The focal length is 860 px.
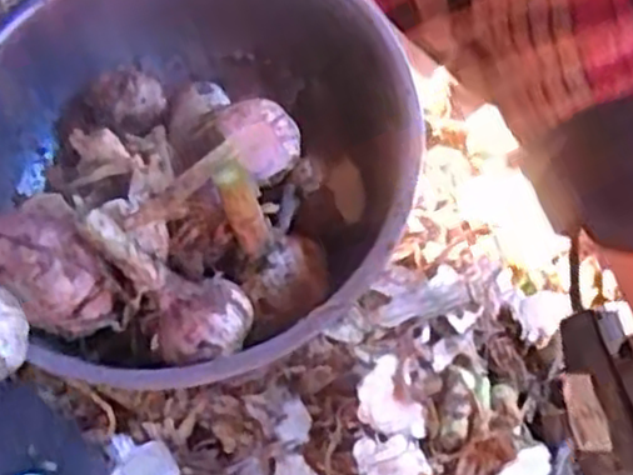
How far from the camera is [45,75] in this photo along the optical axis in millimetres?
537

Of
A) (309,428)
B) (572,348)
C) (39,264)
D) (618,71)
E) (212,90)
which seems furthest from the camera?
(212,90)

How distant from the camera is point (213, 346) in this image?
42.1 cm

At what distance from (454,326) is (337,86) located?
158mm

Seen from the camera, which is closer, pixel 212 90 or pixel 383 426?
pixel 383 426

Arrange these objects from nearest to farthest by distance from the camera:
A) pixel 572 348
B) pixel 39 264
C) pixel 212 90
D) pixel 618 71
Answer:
pixel 618 71, pixel 572 348, pixel 39 264, pixel 212 90

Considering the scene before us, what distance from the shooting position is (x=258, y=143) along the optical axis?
0.479m

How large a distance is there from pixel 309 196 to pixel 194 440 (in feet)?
0.487

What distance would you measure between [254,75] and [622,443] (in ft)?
1.099

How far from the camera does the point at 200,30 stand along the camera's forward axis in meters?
0.570

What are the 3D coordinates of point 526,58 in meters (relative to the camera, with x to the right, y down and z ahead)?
(0.072, -0.061, 0.306)

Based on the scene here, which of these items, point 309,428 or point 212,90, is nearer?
point 309,428

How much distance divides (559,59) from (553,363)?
245mm

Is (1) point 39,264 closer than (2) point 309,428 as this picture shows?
Yes

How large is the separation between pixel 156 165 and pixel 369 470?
193mm

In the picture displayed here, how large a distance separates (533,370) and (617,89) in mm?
240

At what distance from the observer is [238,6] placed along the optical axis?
56.5 centimetres

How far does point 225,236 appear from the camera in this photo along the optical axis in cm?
45.2

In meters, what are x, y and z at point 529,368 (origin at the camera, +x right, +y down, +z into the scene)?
(0.121, 0.075, 0.498)

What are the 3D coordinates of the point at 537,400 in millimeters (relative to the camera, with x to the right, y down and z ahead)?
(124, 93, 493)

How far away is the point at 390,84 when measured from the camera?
1.543 feet

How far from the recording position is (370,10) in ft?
1.567

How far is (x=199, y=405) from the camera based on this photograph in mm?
459
